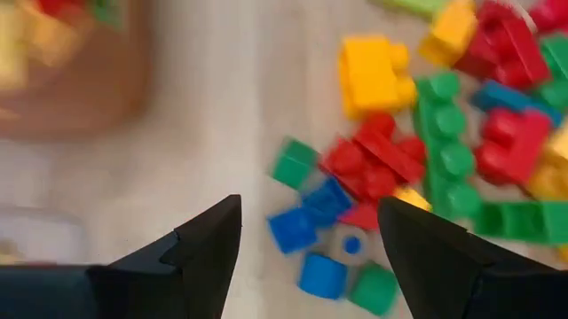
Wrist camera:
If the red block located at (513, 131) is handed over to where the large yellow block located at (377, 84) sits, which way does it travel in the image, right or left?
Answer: left
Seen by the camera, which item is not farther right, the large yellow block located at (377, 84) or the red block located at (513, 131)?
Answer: the large yellow block
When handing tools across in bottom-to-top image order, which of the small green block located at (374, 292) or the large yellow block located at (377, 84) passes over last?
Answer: the large yellow block
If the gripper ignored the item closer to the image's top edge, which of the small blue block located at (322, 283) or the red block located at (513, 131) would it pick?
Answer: the small blue block
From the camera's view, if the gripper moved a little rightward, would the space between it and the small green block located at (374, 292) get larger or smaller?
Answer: smaller
